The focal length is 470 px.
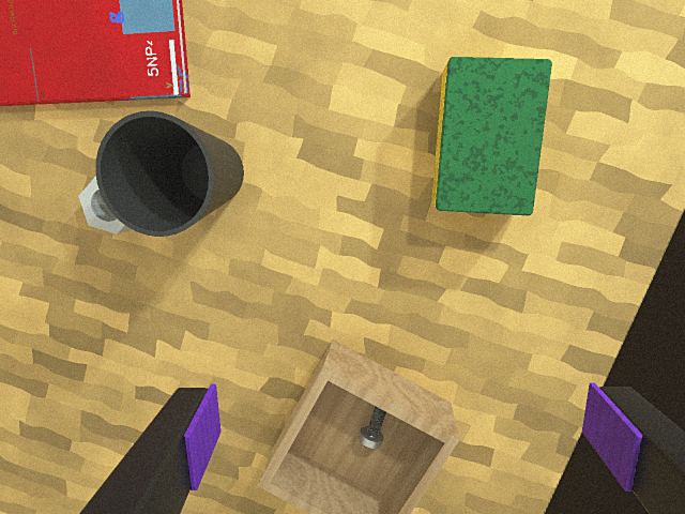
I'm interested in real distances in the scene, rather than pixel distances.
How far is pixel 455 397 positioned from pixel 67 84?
1.209ft

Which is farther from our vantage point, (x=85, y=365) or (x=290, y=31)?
(x=85, y=365)

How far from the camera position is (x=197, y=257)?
0.367m

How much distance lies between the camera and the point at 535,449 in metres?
0.368

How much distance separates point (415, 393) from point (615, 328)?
152 mm

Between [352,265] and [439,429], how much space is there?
12.9 centimetres

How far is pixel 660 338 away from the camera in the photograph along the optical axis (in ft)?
1.942

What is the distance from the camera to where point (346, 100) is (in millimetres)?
331

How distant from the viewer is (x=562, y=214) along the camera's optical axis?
33.1cm

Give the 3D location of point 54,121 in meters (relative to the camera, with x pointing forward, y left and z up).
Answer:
(0.358, 0.218, 0.102)

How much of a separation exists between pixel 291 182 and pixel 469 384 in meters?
0.204

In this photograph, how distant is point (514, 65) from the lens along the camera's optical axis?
0.279 meters

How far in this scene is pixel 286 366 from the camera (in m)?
0.377

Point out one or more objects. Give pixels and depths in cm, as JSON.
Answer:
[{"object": "sponge", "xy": [490, 134], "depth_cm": 28.8}, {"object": "bolt", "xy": [373, 431], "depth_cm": 36.1}, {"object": "book", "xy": [91, 50], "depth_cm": 33.4}, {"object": "bin", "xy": [335, 448], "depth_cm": 38.3}, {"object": "cup", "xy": [164, 172], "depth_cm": 32.9}]

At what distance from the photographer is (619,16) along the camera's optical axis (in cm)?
30.3

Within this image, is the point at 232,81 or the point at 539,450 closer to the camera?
the point at 232,81

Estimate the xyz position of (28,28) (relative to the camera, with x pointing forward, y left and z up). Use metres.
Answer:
(0.335, 0.222, 0.162)

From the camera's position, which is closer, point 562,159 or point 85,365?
point 562,159
